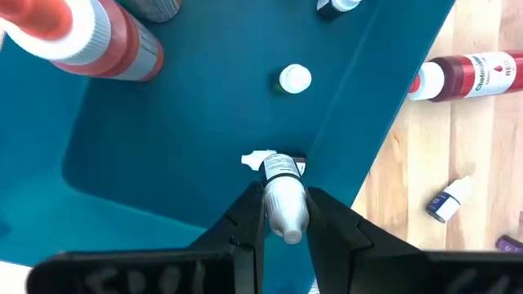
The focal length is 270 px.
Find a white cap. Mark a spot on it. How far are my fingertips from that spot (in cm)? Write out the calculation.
Where the fingertips would meet: at (288, 195), depth ≈ 11.0 cm
White cap: at (431, 76), depth ≈ 19.0 cm
Ahead = object depth - fingertip depth = 19.0 - 11.0 = 8.0 cm
Right of the fingertips ≈ 11.1 cm
Down from the fingertips ≈ -7.2 cm
Straight-line distance = √(ahead² + right² + down²) = √(8.0² + 11.1² + (-7.2)²) = 15.5 cm
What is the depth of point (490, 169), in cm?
25.9
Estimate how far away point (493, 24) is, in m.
0.222
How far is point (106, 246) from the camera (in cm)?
16.9
